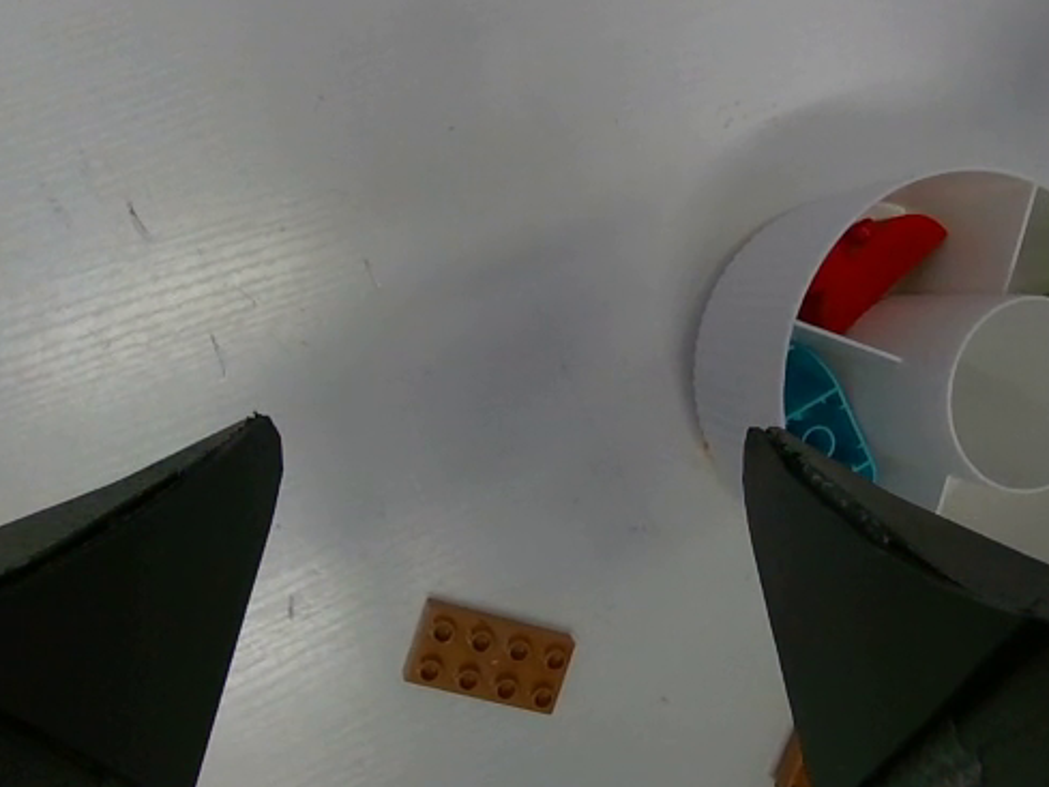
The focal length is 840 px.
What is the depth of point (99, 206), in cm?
30.4
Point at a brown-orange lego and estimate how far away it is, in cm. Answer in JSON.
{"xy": [485, 655], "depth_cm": 33.7}
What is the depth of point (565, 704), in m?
0.353
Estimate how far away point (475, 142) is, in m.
0.334
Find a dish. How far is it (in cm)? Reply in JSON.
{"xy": [741, 335], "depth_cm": 29.9}
